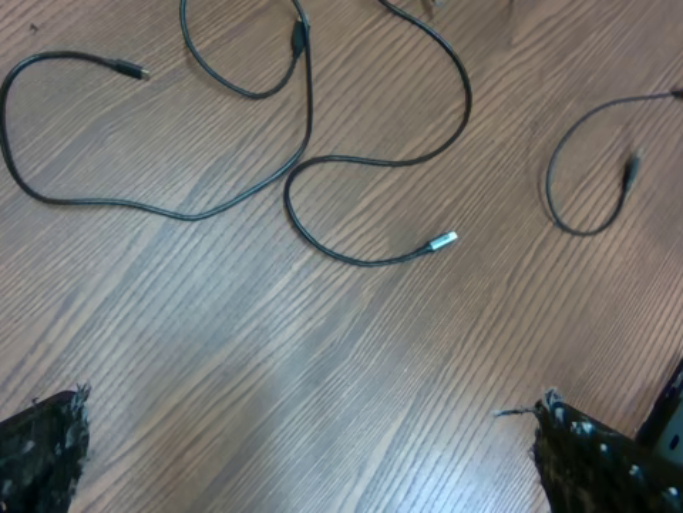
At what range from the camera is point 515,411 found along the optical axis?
454 mm

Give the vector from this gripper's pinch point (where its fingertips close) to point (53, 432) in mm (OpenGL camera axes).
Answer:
(-46, 2, 15)

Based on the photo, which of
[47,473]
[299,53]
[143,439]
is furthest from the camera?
[299,53]

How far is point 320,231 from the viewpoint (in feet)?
1.44

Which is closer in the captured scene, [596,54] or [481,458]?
[481,458]

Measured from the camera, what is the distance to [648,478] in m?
0.07

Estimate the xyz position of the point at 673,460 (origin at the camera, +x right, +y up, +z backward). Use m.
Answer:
(0.325, -0.200, -0.466)

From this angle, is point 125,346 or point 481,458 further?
point 481,458

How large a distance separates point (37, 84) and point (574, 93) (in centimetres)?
56.4

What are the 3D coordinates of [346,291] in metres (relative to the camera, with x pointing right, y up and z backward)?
(0.004, -0.033, -0.435)

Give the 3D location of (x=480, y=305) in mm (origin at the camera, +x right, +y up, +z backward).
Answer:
(137, -49, -466)

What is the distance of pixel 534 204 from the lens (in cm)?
50.5

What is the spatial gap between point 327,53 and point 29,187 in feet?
1.02

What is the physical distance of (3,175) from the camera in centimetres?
37.9

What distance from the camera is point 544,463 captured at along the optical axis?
9.5cm

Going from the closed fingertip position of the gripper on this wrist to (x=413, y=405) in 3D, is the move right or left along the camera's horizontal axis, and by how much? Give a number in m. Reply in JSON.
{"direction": "right", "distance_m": 0.072}

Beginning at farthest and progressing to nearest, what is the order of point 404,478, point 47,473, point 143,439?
point 404,478 > point 143,439 > point 47,473

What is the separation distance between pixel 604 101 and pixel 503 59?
0.13m

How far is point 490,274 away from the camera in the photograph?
0.47 metres

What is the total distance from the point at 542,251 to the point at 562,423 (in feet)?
1.46

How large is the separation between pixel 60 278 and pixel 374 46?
383 millimetres

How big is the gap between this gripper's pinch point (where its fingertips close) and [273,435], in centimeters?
32.7

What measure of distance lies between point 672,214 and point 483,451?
35.7cm

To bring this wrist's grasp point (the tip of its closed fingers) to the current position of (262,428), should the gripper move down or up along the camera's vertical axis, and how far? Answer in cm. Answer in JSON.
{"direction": "down", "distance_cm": 11.3}

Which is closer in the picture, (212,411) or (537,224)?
(212,411)

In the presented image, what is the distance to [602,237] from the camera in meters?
0.52

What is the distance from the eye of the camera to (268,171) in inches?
17.25
